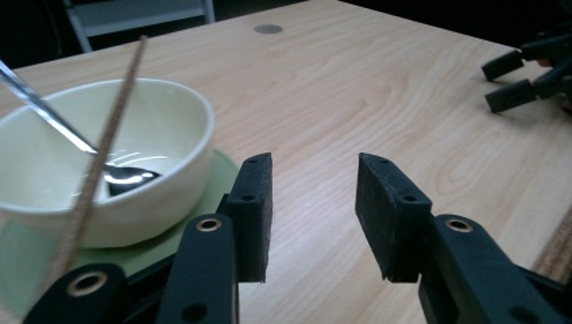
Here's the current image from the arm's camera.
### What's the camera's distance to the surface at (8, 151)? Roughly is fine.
6 inches

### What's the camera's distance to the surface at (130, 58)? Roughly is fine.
15 inches

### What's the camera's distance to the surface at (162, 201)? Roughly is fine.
6 inches

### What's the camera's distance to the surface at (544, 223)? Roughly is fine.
8 inches

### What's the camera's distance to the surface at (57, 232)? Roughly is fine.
5 inches

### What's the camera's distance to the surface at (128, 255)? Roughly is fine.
7 inches

